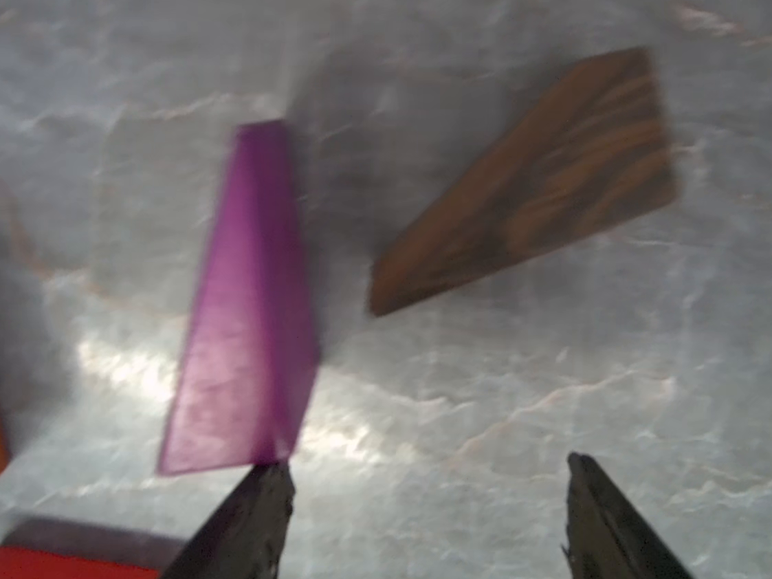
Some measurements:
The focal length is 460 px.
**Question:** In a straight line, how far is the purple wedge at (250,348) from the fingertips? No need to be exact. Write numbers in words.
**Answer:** two inches

